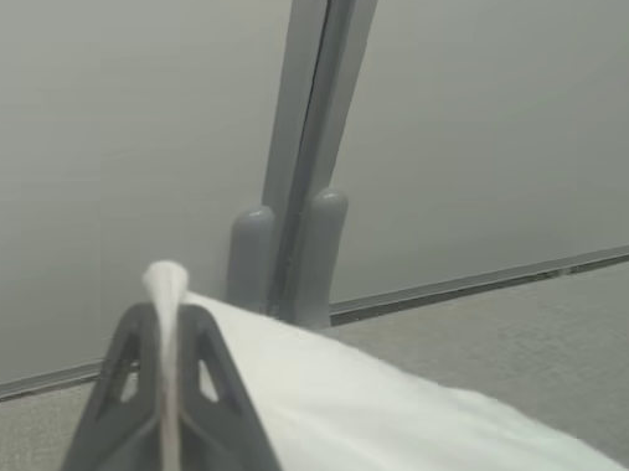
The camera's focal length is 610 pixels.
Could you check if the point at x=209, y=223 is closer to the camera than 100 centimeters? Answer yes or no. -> Yes
